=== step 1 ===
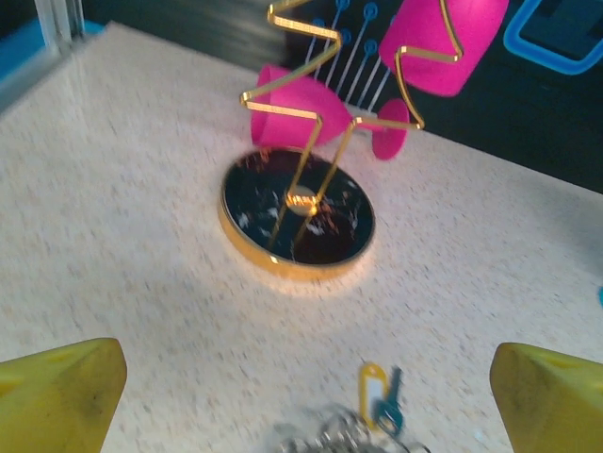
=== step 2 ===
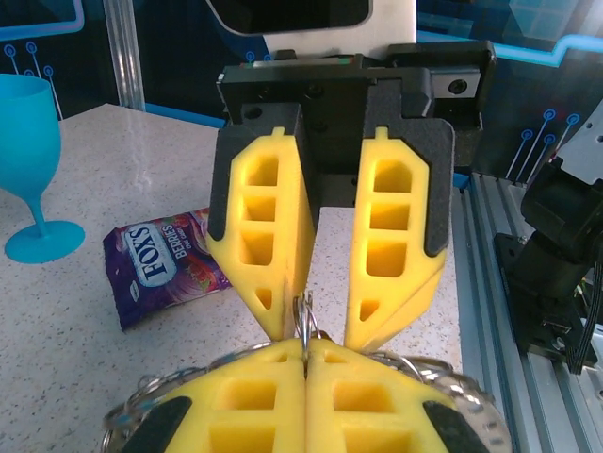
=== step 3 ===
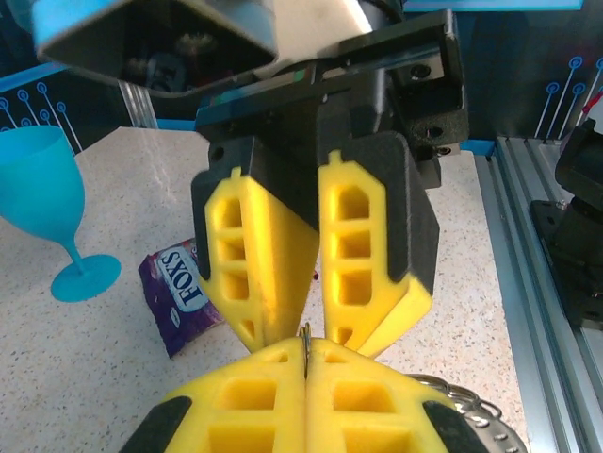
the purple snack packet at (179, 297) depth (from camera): 0.360m
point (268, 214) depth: 0.124m
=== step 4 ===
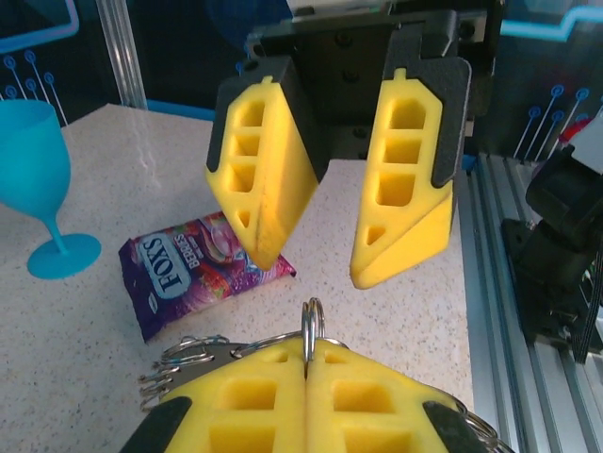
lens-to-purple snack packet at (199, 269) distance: 0.376m
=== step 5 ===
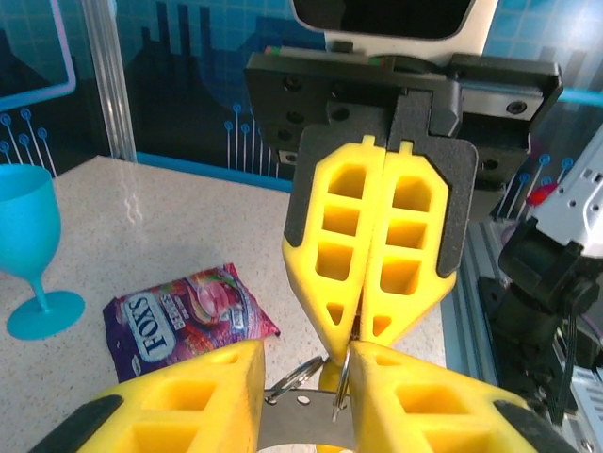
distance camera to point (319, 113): 0.129m
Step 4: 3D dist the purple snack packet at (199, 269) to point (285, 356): 0.312m
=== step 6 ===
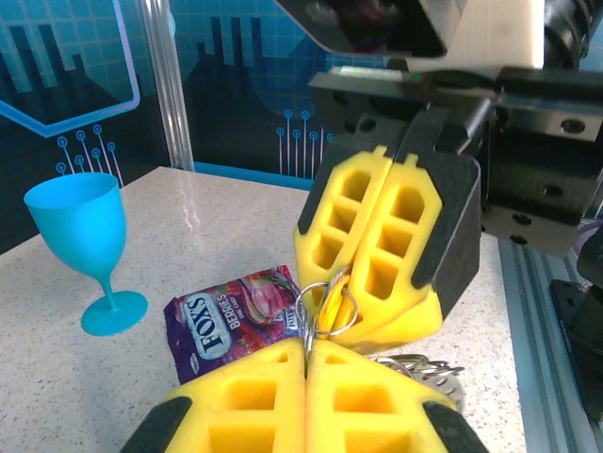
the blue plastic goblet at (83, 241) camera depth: 0.348m
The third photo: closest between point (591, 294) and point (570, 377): Point (570, 377)
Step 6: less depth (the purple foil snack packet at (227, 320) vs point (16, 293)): The purple foil snack packet at (227, 320)
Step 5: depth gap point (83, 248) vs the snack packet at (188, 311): 0.122m
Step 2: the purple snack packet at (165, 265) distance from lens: 0.356m
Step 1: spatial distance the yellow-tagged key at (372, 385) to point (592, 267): 0.380m
